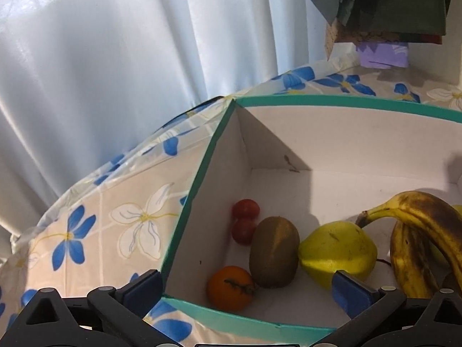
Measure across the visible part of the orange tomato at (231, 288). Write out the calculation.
Physical size: about 4.0 cm
Opposite edges: (207, 283), (253, 294)
Apparent size = sqrt((253 - 207)^2 + (294 - 283)^2) = 47 px
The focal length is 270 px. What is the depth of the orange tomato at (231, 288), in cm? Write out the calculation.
Distance from the camera = focal length * physical size / apparent size = 270 * 4.0 / 47 = 23.0 cm
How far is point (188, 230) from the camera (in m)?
0.19
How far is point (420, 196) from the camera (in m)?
0.20
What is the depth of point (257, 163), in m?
0.33
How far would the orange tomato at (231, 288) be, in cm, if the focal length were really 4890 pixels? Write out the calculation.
Distance from the camera = focal length * physical size / apparent size = 4890 * 4.0 / 47 = 416.2 cm
